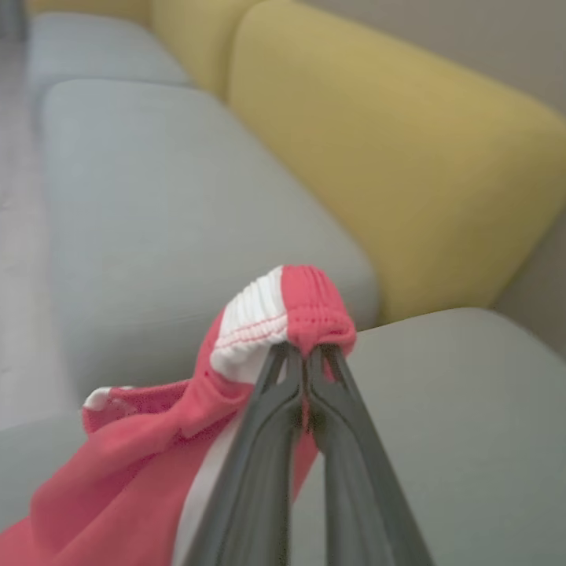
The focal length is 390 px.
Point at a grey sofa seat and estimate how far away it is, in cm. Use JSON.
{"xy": [182, 213], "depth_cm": 73.3}
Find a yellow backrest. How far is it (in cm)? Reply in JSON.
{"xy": [434, 158], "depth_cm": 69.1}
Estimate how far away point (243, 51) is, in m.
1.26
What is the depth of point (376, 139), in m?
0.81
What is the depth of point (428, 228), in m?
0.72
